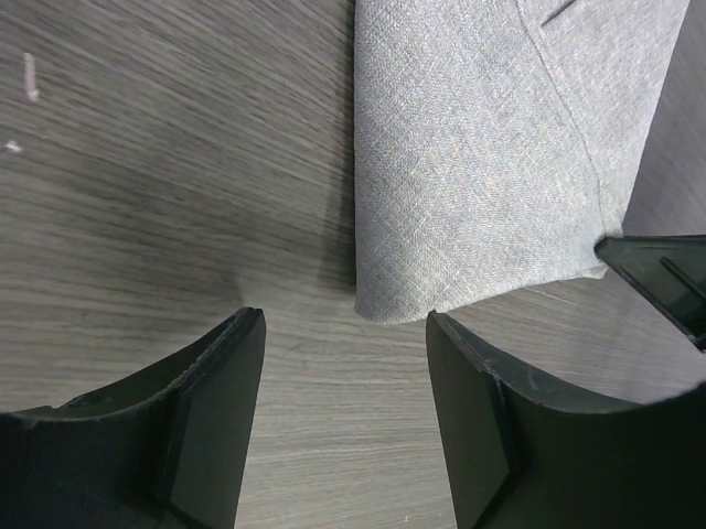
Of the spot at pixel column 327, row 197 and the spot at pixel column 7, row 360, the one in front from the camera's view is the spot at pixel column 7, row 360.
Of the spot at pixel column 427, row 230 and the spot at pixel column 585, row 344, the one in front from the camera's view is the spot at pixel column 427, row 230.
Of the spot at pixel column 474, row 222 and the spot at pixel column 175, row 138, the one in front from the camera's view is the spot at pixel column 175, row 138.
